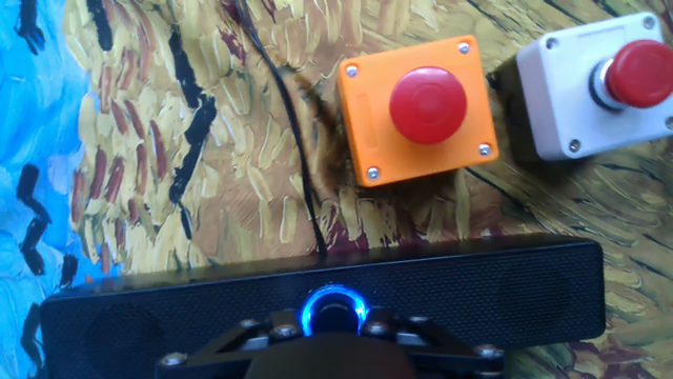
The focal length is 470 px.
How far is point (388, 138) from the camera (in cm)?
25.7
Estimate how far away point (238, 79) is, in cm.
31.0
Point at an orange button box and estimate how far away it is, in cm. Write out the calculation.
Position in the image: (419, 108)
Opposite edges: (346, 125), (487, 96)
Apparent span = √((487 - 346)² + (125 - 96)²) = 144 px
Real span ≈ 7.9 cm
Distance from the camera = focal length · real span / apparent span = 470 · 7.9 / 144 = 25.8 cm
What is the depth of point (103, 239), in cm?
30.8
